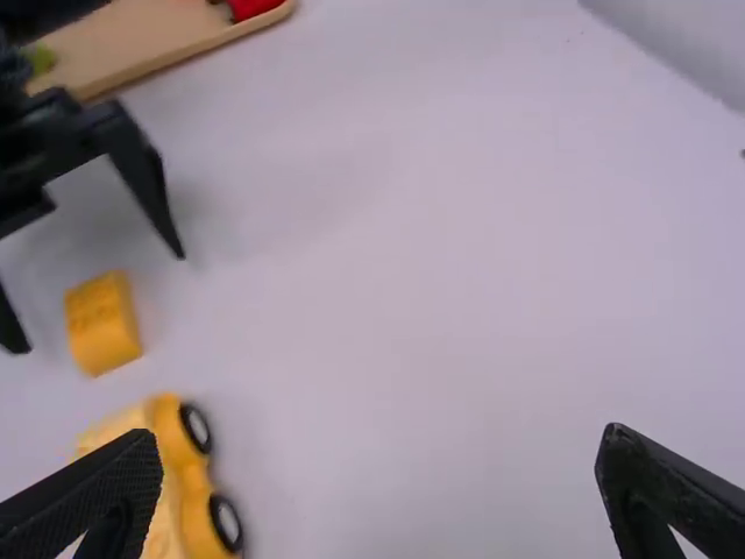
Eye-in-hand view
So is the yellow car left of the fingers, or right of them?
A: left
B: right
A
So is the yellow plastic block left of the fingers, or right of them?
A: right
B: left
B
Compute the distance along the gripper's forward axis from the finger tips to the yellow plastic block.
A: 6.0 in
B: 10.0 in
A
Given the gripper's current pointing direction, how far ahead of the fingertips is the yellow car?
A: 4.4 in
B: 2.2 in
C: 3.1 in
B
